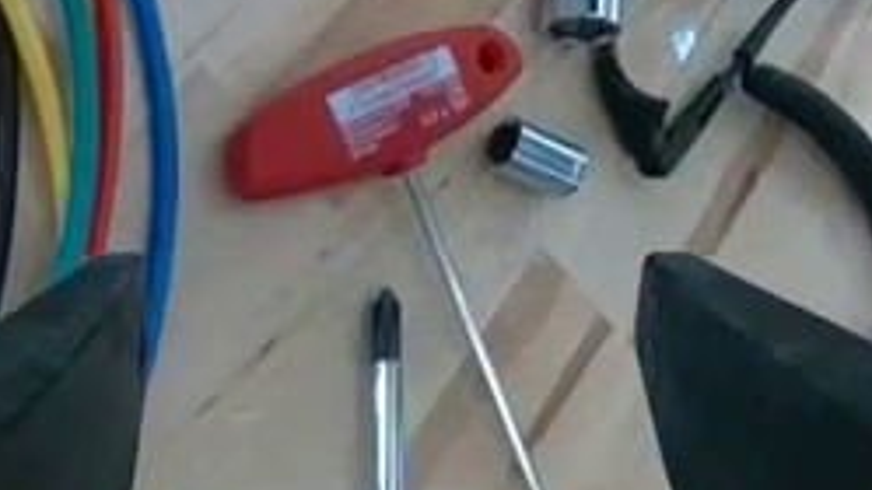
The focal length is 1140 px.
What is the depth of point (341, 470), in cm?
23.1
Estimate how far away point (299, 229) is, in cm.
24.0
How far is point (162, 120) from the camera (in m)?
0.227
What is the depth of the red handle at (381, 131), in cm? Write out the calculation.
Physical span ~ 2.6 cm
Endpoints: (351, 61), (399, 174)
Span in the image = sqrt((399 - 351)**2 + (174 - 61)**2) = 123 px
Distance = focal length * physical span / span in the image = 1140 * 2.6 / 123 = 24.1 cm
